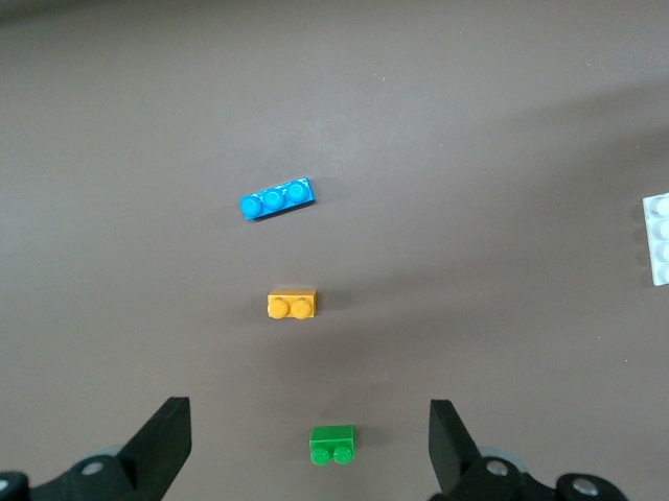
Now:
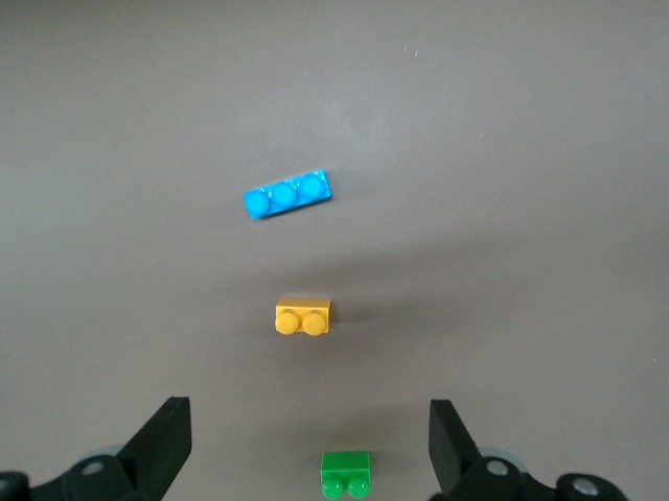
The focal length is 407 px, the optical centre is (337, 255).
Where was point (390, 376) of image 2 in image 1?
[369, 356]
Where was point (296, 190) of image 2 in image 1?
[283, 195]
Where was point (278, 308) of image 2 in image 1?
[270, 297]
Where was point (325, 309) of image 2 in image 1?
[310, 297]
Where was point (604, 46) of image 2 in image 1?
[540, 70]
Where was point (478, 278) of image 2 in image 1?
[443, 268]
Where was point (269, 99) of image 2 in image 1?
[260, 119]
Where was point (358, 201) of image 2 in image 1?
[337, 204]
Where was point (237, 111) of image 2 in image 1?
[233, 129]
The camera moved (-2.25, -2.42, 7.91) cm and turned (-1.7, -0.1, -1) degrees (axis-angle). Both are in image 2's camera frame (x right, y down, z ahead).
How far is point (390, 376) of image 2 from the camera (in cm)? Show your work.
Match in image 1: (369, 356)
Lens distortion: small
Corrected for the turn = (369, 356) rotated by (1.7, 0.1, 1) degrees = (368, 344)
Shift in y = 344 − 376 = -32 px
Pixels from centre = 344 − 255 = 89 px
Depth = (focal length × move down − pixels from centre × move ahead) ÷ shift = (407 × (-2.42) − 89 × 7.91) ÷ (-32) = (-984.94 − 703.99) ÷ (-32) = -1688.93 ÷ (-32) = 52.8 cm
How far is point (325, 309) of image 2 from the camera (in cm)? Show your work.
Match in image 1: (310, 297)
Lens distortion: small
Corrected for the turn = (310, 297) rotated by (1.7, 0.1, 1) degrees = (310, 284)
Shift in y = 284 − 309 = -25 px
Pixels from centre = 284 − 255 = 29 px
Depth = (focal length × move down − pixels from centre × move ahead) ÷ shift = (407 × (-2.42) − 29 × 7.91) ÷ (-25) = (-984.94 − 229.39) ÷ (-25) = -1214.33 ÷ (-25) = 48.6 cm
